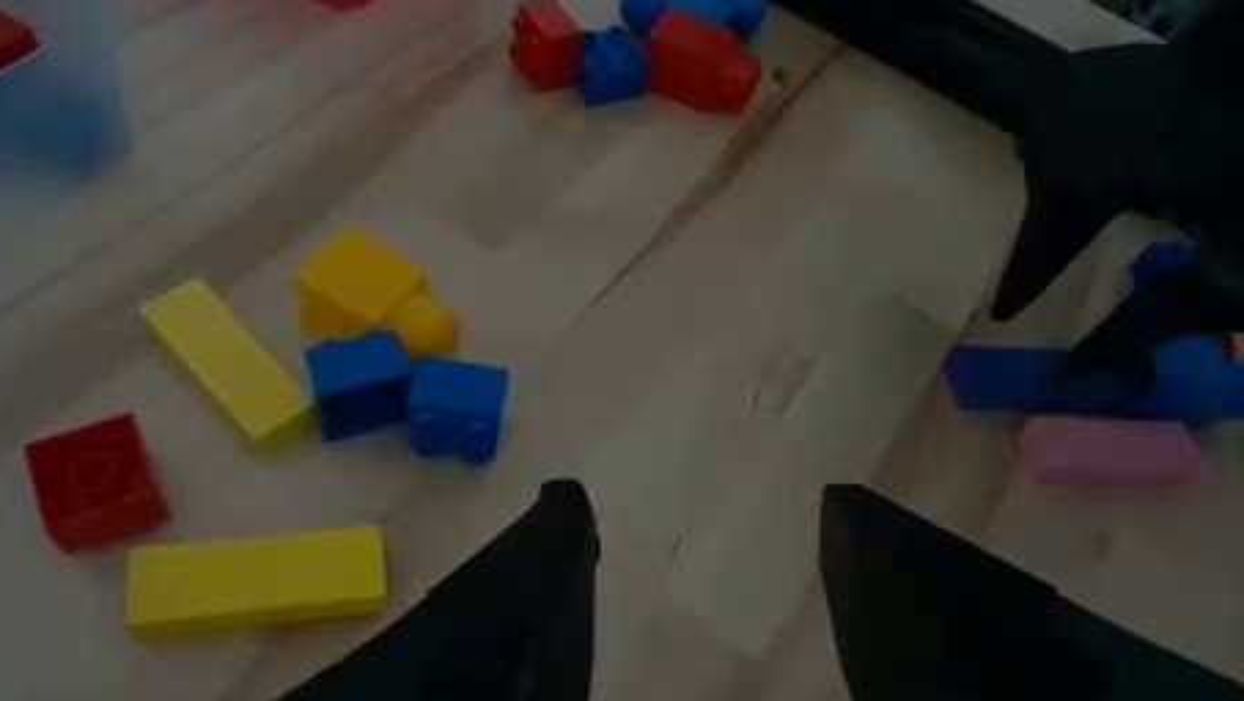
width of the small blue block at pixel <358, 366> (cm) = 3
the yellow block at pixel <289, 578> aperture needed (cm) = 3
the yellow block at pixel <289, 578> tip-to-tip length (cm) = 7
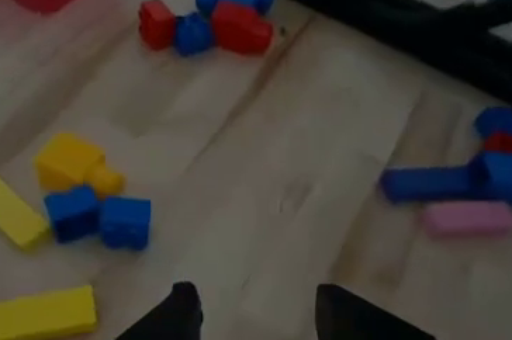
width of the smaller blue block at pixel <194, 38> (cm) = 3
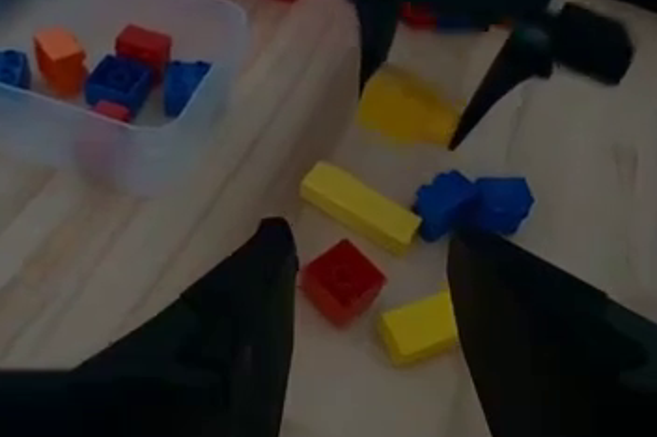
width of the red cube at pixel <344, 281> (cm) = 4
